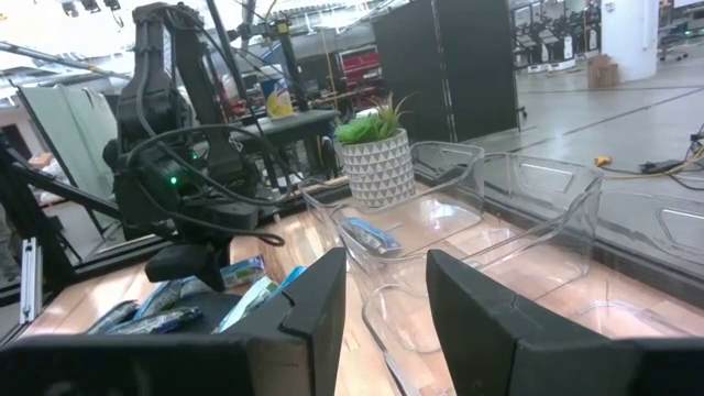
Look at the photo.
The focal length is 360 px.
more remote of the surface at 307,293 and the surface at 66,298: surface at 66,298
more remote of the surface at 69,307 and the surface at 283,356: surface at 69,307
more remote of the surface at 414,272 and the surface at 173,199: surface at 173,199
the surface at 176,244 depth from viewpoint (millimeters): 464
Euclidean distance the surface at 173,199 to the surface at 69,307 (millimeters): 381
